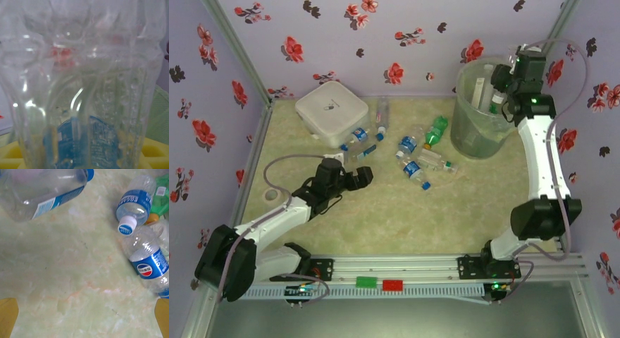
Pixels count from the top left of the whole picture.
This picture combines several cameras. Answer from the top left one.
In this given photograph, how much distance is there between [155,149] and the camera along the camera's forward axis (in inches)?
2.53

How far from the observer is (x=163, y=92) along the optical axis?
0.212 m

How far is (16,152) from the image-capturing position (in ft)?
0.213

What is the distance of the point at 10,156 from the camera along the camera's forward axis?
6.2 cm

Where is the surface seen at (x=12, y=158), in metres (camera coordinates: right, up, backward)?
(-0.031, -0.033, -0.059)

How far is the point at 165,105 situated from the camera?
210 mm

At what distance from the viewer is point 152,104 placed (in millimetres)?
235

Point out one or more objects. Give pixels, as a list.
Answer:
- blue label [89, 146]

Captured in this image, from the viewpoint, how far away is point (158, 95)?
0.218 m

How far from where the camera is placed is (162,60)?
426 mm

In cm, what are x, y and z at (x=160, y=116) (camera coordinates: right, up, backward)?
(12.6, -5.3, -22.8)
